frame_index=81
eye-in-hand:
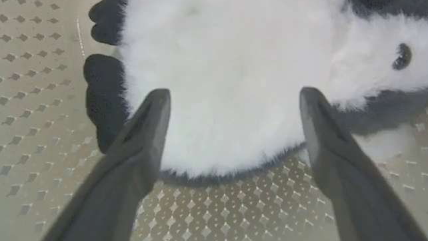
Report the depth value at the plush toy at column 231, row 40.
16.7cm
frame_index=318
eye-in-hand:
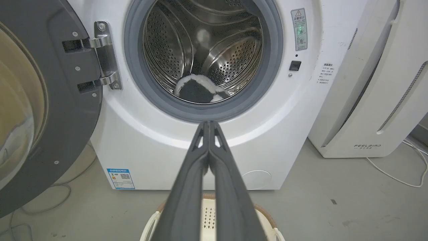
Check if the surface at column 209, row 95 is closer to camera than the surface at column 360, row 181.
Yes
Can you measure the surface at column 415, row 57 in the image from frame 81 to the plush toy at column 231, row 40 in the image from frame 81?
10.1cm
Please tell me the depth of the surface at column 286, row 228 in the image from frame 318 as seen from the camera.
52.8cm
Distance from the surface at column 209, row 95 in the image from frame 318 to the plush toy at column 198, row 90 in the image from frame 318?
3.8cm
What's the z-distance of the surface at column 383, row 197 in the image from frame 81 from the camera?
6.4cm
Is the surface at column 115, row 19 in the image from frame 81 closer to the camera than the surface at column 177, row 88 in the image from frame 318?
Yes
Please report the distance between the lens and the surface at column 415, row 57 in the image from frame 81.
16.6cm
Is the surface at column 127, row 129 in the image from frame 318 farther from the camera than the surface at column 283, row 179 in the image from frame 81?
Yes
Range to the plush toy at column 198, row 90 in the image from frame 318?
54.3cm
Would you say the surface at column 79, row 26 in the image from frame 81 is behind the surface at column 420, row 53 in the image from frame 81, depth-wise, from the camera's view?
Yes
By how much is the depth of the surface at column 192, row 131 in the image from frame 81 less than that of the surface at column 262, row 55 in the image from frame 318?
21.0cm
